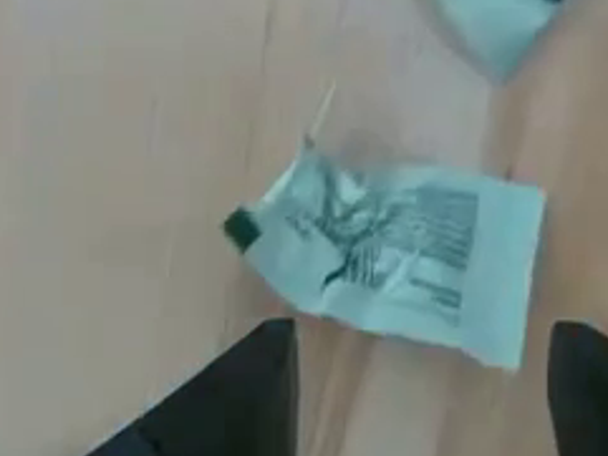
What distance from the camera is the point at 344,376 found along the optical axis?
16.1cm

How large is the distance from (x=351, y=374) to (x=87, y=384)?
0.167ft

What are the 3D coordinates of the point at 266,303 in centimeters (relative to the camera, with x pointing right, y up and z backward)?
(-0.7, -1.4, -15.7)

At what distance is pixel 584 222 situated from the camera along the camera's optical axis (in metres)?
0.156

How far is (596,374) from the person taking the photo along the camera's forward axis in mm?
88

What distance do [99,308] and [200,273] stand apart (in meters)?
0.020

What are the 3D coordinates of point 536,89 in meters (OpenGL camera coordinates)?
(0.044, 0.026, -0.150)

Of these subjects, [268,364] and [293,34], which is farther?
[293,34]

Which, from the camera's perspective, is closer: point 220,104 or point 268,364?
point 268,364

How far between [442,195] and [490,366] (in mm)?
39

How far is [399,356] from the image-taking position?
0.160 meters

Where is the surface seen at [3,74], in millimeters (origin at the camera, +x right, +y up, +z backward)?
(-53, 27, -148)

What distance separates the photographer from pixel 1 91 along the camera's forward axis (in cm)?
14.9

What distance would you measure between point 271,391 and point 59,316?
0.273 feet

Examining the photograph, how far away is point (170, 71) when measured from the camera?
0.148 metres

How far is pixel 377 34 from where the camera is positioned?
0.485ft

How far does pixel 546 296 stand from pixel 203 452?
0.105 metres

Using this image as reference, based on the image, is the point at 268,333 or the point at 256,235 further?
the point at 256,235

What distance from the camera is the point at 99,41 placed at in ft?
0.483

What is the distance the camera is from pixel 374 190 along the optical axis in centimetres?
15.0

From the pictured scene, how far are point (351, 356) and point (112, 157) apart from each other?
59mm
